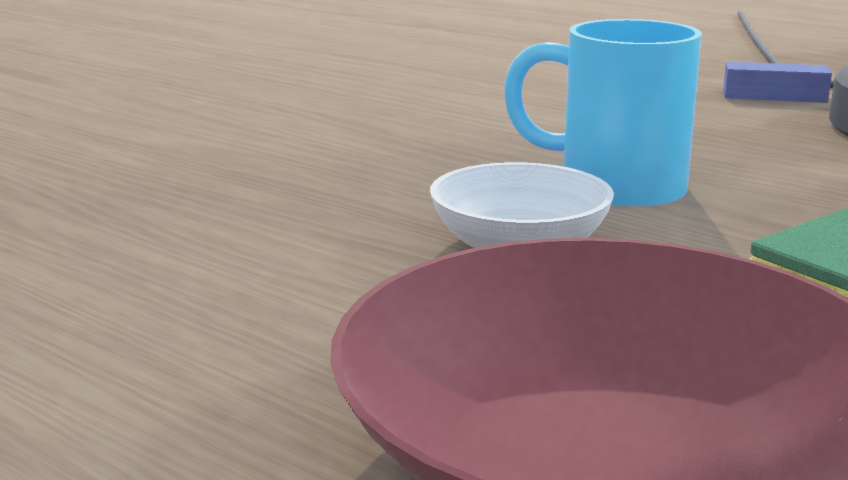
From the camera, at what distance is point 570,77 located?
1.876 feet

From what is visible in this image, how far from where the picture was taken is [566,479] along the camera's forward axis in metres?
0.33

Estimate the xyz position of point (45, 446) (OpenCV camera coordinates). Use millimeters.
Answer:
(-123, 67, 357)

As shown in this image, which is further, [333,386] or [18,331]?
[18,331]

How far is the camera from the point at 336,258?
50.4cm

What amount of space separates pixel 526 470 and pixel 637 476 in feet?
0.11

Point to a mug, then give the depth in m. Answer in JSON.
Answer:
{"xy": [621, 105], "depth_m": 0.550}

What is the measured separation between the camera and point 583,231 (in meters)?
0.48

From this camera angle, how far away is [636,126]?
1.813 ft

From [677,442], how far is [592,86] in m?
0.25

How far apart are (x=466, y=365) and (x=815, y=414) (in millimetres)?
116

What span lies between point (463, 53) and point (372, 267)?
45.9 centimetres

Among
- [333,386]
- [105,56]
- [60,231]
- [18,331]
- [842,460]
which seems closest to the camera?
[842,460]

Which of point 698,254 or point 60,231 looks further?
point 60,231

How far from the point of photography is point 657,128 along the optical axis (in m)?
0.55

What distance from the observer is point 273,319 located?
0.45 m

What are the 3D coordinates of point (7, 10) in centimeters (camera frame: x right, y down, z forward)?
(-42.4, -23.4, 111.7)

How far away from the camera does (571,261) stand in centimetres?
41.6
